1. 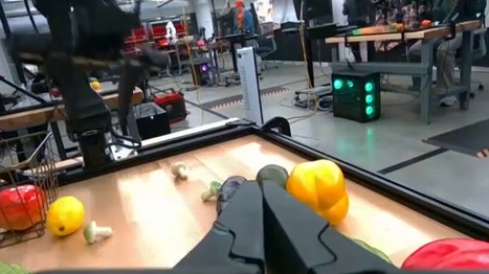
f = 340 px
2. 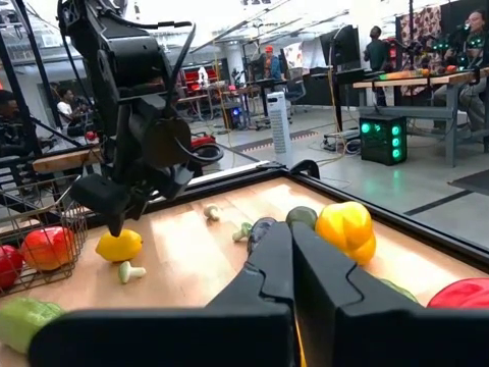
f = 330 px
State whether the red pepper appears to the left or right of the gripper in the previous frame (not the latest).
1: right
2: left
1
